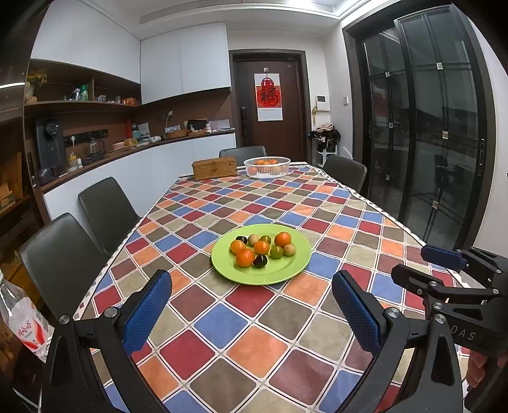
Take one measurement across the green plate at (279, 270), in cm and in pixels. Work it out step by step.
Physical span ~ 21.6 cm
Opposite edges: (211, 254), (310, 254)
Apparent span = 310 - 211 = 99 px
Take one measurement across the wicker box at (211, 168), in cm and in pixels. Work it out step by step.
Physical span ~ 24.8 cm
Opposite edges: (193, 171), (236, 165)
Apparent span = sqrt((236 - 193)**2 + (171 - 165)**2) = 43 px
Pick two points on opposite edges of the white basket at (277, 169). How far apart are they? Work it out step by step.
Physical span ~ 23.4 cm
Opposite edges: (245, 167), (288, 167)
Apparent span = 288 - 245 = 43 px
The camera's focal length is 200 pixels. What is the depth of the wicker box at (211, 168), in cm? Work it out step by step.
Depth = focal length * physical span / apparent span = 200 * 24.8 / 43 = 115.3 cm
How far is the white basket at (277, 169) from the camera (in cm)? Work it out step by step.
Depth = focal length * physical span / apparent span = 200 * 23.4 / 43 = 108.8 cm
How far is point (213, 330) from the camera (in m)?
0.268
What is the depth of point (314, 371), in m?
0.190
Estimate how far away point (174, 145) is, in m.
1.928
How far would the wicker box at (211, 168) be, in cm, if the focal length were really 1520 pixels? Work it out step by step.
Depth = focal length * physical span / apparent span = 1520 * 24.8 / 43 = 876.7 cm
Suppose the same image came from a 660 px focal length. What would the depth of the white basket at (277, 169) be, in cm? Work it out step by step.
Depth = focal length * physical span / apparent span = 660 * 23.4 / 43 = 359.2 cm
